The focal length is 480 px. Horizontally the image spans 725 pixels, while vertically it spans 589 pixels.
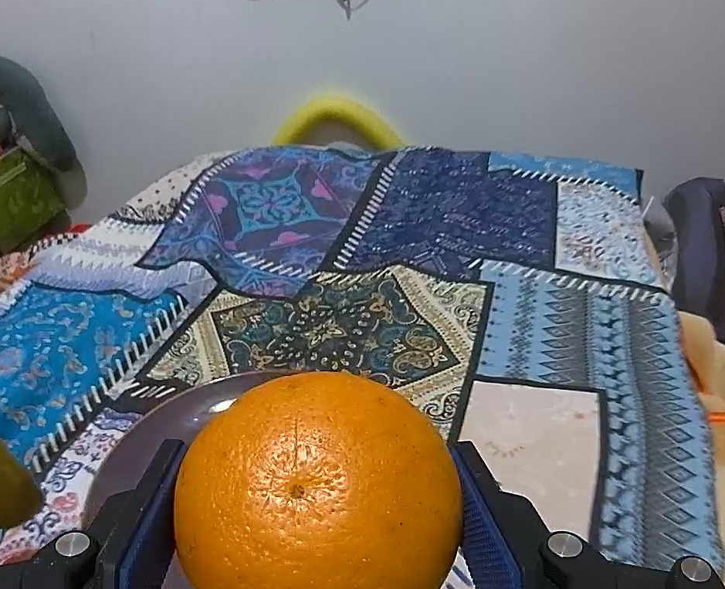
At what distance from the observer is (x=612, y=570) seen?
0.204 feet

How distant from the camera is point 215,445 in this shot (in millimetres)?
94

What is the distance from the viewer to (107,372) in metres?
0.320

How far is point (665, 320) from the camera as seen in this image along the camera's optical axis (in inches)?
13.93

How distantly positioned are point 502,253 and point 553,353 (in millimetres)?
120

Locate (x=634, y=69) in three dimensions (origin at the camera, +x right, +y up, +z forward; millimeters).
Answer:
(752, 622, 1048)

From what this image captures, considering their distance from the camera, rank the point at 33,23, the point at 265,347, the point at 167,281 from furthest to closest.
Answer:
the point at 33,23 > the point at 167,281 > the point at 265,347

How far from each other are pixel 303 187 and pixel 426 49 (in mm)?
811

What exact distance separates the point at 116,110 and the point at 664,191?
1.705 m

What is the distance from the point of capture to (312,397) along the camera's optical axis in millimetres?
100

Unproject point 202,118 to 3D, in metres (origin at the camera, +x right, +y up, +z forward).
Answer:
(-0.460, 0.531, 1.294)

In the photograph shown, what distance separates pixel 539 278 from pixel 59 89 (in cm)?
156.9

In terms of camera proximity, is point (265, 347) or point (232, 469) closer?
point (232, 469)

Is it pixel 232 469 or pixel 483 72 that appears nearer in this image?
pixel 232 469

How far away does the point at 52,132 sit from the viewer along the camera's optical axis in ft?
4.083

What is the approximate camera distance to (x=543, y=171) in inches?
19.84

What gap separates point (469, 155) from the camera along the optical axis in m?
0.555

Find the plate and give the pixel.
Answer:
[143, 448]
